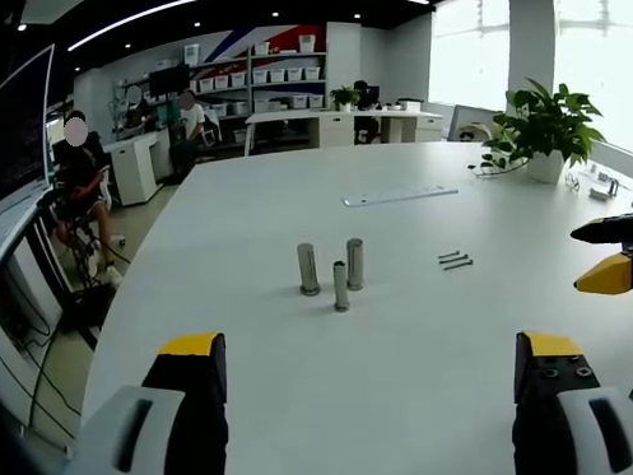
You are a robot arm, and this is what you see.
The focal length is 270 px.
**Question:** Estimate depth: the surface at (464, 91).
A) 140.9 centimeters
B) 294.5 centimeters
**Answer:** B

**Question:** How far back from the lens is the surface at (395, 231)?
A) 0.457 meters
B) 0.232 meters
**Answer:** A

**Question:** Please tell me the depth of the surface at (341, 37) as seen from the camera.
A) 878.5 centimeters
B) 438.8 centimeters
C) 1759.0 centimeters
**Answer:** B

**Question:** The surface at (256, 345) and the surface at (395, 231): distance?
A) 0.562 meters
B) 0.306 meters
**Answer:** B

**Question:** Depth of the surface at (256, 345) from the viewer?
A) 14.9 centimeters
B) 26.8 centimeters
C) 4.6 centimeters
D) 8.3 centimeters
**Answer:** B

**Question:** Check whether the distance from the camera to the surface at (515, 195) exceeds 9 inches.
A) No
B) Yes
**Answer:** B

